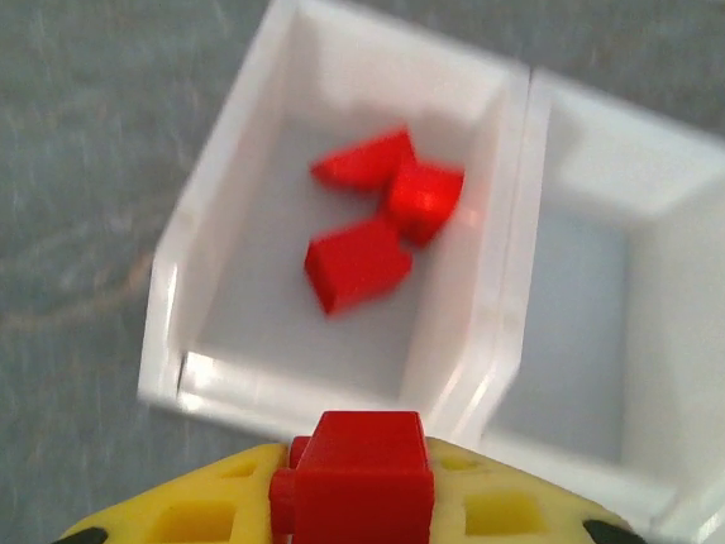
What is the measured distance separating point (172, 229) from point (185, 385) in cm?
6.2

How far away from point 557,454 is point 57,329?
0.224m

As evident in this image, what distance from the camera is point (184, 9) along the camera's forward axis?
0.989 ft

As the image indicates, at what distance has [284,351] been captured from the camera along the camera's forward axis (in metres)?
0.237

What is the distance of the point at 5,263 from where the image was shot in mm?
226

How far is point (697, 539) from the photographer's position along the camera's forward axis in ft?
0.701

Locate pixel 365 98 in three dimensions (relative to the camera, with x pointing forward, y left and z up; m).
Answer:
(0.257, -0.001, 0.089)

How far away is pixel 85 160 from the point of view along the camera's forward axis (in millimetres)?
252

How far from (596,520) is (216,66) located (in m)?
0.298

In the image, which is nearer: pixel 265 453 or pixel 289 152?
pixel 265 453

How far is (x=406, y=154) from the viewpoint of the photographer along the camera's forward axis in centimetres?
24.3

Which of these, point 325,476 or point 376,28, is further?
point 376,28

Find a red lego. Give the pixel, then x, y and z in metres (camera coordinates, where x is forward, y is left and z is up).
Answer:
(359, 464), at (0.073, 0.000, -0.029)

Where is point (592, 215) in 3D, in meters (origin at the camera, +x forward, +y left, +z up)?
(0.301, -0.138, 0.034)

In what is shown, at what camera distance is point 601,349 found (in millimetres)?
276

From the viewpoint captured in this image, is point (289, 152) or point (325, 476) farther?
point (289, 152)

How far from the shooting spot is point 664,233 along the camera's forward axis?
0.277 metres

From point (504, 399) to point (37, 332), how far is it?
0.224m
